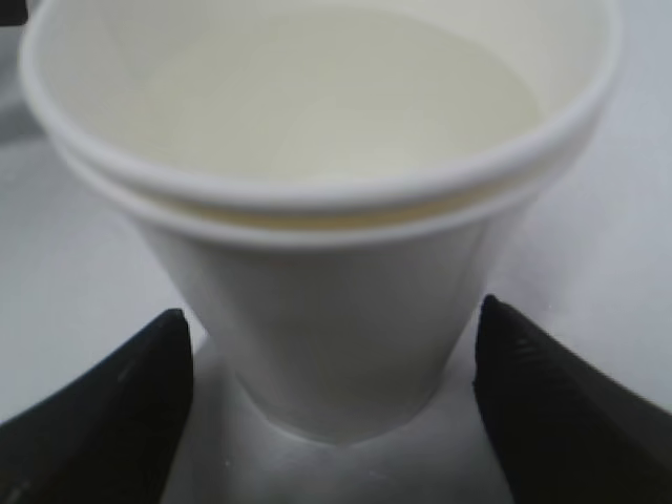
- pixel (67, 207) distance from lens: 17.0 cm
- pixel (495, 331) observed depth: 10.7 cm
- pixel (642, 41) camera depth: 22.3 cm
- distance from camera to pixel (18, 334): 13.6 cm
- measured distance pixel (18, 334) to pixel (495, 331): 12.0 cm
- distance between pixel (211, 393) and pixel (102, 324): 3.7 cm
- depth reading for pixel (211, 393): 12.4 cm
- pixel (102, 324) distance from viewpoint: 13.7 cm
